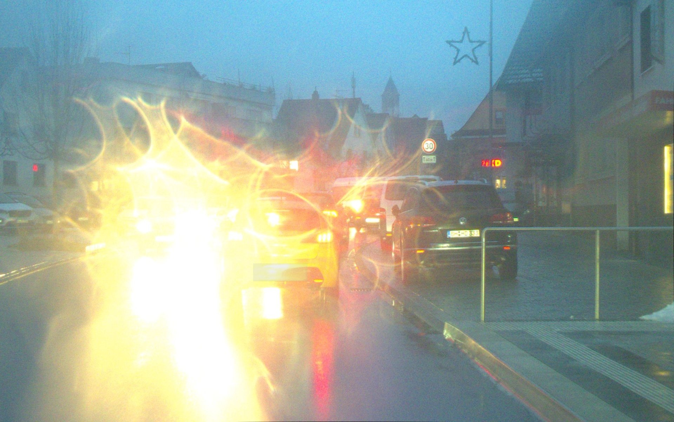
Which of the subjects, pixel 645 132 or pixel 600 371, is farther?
pixel 645 132

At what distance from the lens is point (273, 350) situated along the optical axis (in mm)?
16315

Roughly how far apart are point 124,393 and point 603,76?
26.8 m

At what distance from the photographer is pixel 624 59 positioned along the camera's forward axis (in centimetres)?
2997

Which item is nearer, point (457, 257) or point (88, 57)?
point (457, 257)

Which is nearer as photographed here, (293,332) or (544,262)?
(293,332)

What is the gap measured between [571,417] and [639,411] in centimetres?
43

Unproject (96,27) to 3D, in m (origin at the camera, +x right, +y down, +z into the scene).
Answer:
(-6.68, -4.99, 33.74)

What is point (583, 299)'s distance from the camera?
1685 centimetres

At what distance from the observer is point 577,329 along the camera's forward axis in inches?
481

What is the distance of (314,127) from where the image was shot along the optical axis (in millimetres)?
61171

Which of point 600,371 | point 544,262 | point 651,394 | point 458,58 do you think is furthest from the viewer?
point 458,58

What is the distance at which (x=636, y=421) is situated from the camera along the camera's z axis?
7296mm

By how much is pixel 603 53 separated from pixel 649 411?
28.1 m

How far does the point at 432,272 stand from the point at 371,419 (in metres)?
11.8

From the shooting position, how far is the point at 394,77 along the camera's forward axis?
4772cm

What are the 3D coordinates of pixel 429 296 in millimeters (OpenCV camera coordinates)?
(1404, 1311, 17767)

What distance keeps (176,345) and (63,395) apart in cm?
292

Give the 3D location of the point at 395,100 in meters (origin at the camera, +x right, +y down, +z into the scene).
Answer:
(2.40, -4.18, 47.72)

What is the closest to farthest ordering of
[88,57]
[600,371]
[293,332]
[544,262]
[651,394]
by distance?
[651,394], [600,371], [293,332], [544,262], [88,57]

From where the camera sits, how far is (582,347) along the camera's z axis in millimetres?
11022

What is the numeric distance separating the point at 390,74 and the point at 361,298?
32.1 m

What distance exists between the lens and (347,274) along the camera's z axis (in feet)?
54.0
